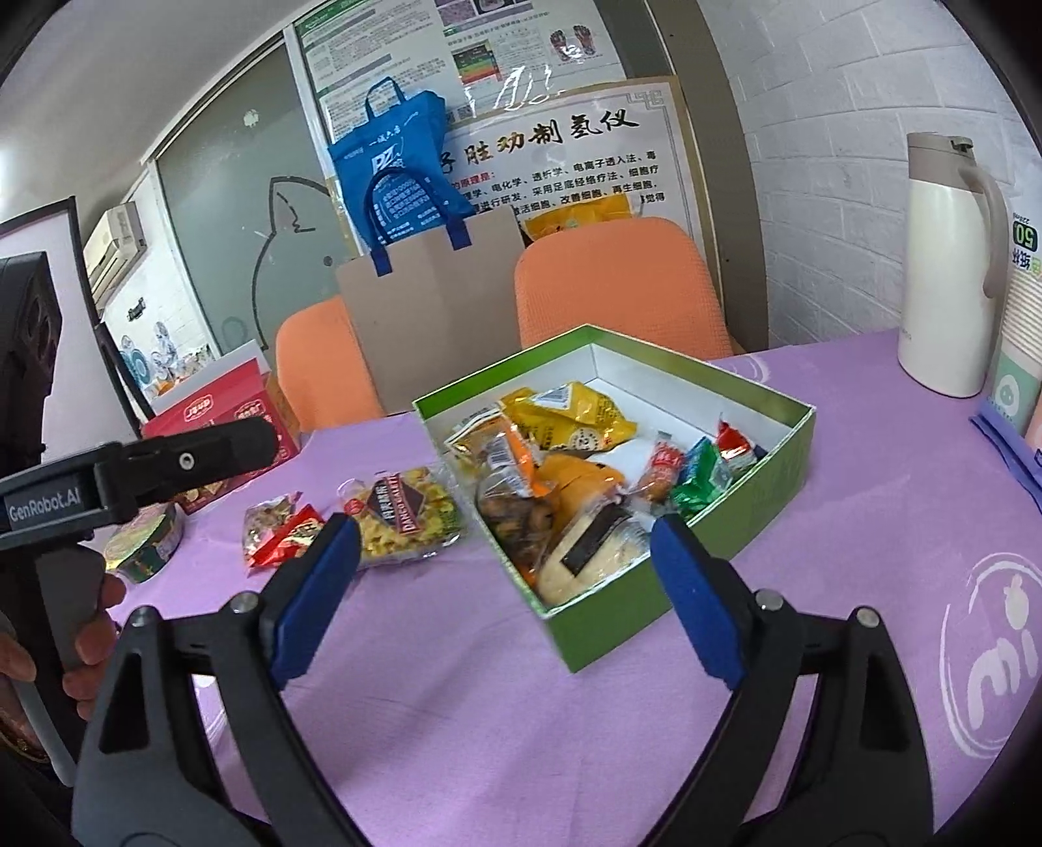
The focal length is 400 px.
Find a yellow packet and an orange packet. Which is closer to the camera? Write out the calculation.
Yellow packet: at (570, 417), depth ~ 27.8 cm
Orange packet: at (521, 457), depth ~ 22.0 cm
Depths: 22.0 < 27.8
Closer to the camera: orange packet
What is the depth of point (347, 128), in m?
0.78
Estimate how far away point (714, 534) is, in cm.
17.3
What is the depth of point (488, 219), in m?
0.70
